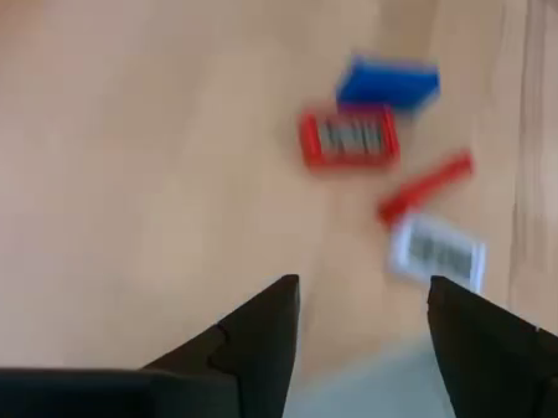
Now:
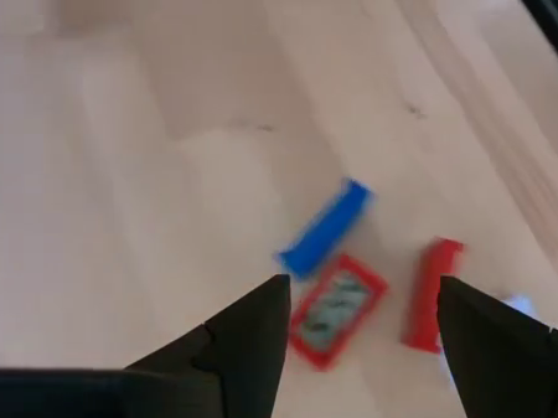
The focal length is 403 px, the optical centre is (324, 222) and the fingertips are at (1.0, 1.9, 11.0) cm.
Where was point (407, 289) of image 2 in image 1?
[407, 176]
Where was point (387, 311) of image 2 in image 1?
[383, 176]
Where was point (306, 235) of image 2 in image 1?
[379, 68]
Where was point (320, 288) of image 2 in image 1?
[356, 114]
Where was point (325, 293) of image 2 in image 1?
[357, 120]
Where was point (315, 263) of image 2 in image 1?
[366, 95]
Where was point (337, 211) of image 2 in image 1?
[409, 80]
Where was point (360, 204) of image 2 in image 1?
[425, 93]
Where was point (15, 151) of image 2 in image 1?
out of view
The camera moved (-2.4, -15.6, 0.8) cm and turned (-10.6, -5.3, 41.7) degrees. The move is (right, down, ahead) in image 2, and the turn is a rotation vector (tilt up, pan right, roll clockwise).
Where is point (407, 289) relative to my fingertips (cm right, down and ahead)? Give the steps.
Same point in image 1: (407, 176)
Lens distortion: small
Without the rotation = (407, 176) rotated by (10.6, 5.3, -41.7) degrees = (366, 42)
Shift in y = 42 - 289 = -247 px
Pixels from centre = 42 - 222 = -180 px
Depth = (focal length * move down - pixels from centre * move ahead) / shift = (403 * (-15.6) - (-180) * 0.8) / (-247) = (-6286.8 - (-144)) / (-247) = -6142.8 / (-247) = 24.9 cm
Right of the camera = (x - centre x) * depth / focal length = (407 - 324) * 24.9 / 403 = 5.1 cm
Down from the camera = (y - centre y) * depth / focal length = (289 - 222) * 24.9 / 403 = 4.1 cm
From the fingertips = (right, down, depth) - fingertips = (5.1, 4.1, 24.9) - (1.0, 1.9, 11.0) = (4.1, 2.2, 13.9) cm
If I closed now, would that point be between the fingertips? no
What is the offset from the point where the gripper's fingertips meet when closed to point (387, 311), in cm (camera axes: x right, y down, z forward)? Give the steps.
Same point in image 1: (383, 176)
Lens distortion: small
Without the rotation = (383, 176) rotated by (10.6, 5.3, -41.7) degrees = (346, 60)
Shift in y = 60 - 311 = -251 px
Pixels from centre = 60 - 222 = -162 px
Depth = (focal length * move down - pixels from centre * move ahead) / shift = (403 * (-15.6) - (-162) * 0.8) / (-251) = (-6286.8 - (-129.6)) / (-251) = -6157.2 / (-251) = 24.5 cm
Right of the camera = (x - centre x) * depth / focal length = (387 - 324) * 24.5 / 403 = 3.8 cm
Down from the camera = (y - centre y) * depth / focal length = (311 - 222) * 24.5 / 403 = 5.4 cm
From the fingertips = (right, down, depth) - fingertips = (3.8, 5.4, 24.5) - (1.0, 1.9, 11.0) = (2.8, 3.5, 13.5) cm
If I closed now, would that point be between the fingertips? no
